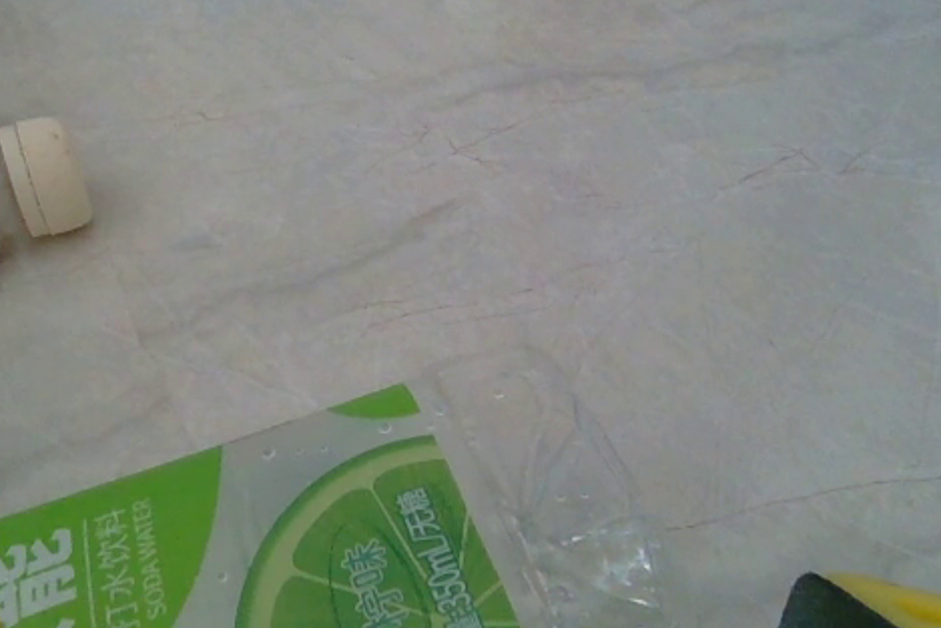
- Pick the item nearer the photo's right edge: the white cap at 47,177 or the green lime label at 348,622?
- The green lime label.
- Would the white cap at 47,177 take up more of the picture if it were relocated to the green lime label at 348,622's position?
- Yes.
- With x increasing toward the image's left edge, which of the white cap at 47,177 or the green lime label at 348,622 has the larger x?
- The white cap.
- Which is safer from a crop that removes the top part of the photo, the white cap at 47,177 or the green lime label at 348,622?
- The green lime label.
